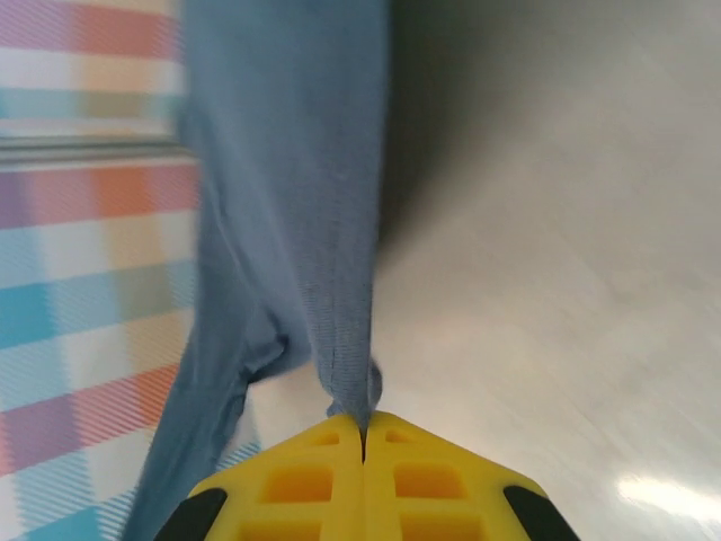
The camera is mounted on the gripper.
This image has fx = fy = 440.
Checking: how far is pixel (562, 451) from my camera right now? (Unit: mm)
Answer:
Around 249 mm.
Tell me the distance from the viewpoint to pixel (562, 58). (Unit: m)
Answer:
Around 0.210 m.
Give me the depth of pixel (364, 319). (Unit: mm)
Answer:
Around 102 mm.
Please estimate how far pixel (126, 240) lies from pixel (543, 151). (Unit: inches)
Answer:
Around 27.6 in.
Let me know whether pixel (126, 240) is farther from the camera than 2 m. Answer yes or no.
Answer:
No.
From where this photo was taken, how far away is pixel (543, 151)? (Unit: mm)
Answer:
Around 227 mm.
